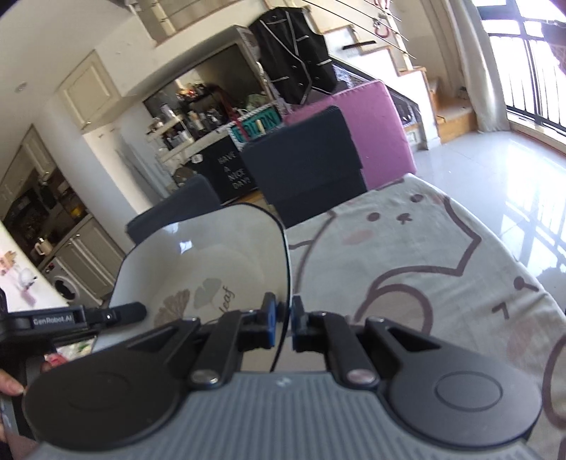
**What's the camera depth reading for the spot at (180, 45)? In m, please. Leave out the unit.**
1.34

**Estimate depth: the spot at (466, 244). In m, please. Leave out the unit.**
0.28

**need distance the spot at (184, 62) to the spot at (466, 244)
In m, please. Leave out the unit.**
2.18

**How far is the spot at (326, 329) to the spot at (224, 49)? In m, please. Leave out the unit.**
2.41

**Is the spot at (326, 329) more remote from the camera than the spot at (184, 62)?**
No

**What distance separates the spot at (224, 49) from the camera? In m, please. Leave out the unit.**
1.77

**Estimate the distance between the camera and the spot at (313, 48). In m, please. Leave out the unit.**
1.42

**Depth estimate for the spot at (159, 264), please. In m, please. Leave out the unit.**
0.20

